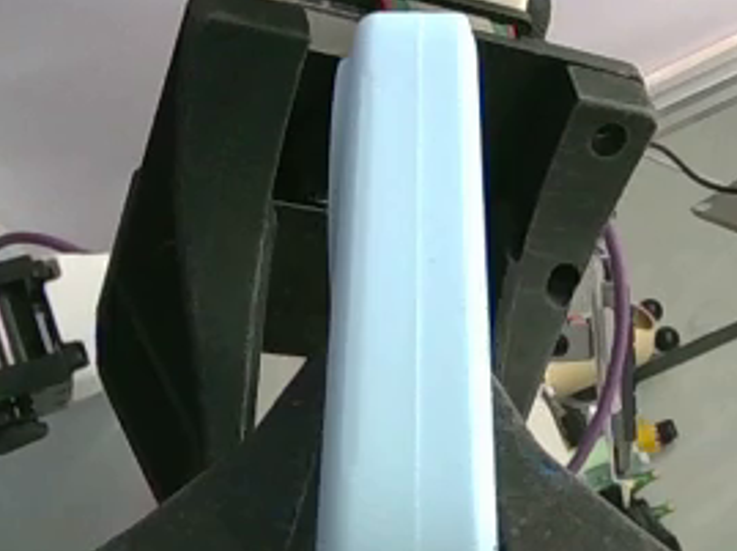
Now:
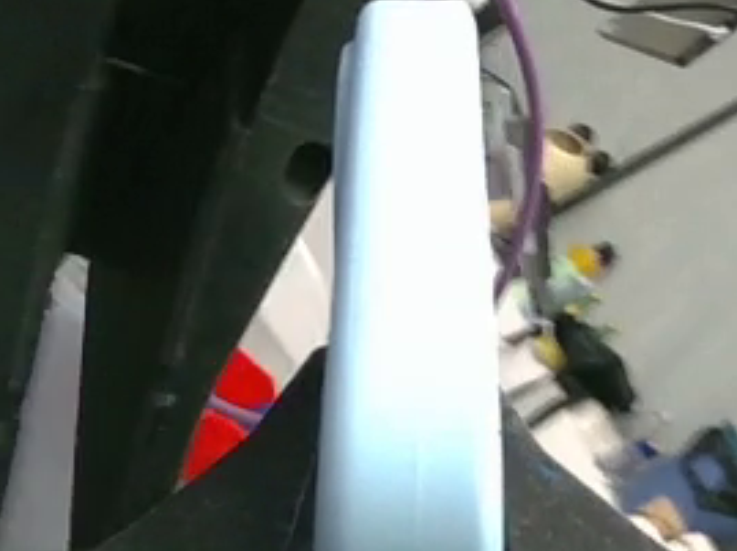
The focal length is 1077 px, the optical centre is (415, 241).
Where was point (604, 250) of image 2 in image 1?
[665, 428]
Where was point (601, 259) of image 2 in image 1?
[661, 436]
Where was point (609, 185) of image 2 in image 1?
[675, 362]
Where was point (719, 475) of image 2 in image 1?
out of view
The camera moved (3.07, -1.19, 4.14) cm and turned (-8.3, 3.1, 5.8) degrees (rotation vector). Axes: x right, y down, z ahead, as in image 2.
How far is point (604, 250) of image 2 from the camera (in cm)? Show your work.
In image 1: (665, 428)
Lens distortion: small
Without the rotation = (665, 428) rotated by (8.3, -3.1, -5.8) degrees = (611, 247)
Shift in x = 611 - 604 = 7 px, too small to triangulate
Depth by eye ~ 287.2 cm
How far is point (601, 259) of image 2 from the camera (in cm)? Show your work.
In image 1: (661, 436)
Lens distortion: small
Without the rotation = (661, 436) rotated by (8.3, -3.1, -5.8) degrees = (608, 255)
Shift in x = 608 - 601 = 7 px, too small to triangulate
Depth by eye ~ 286.1 cm
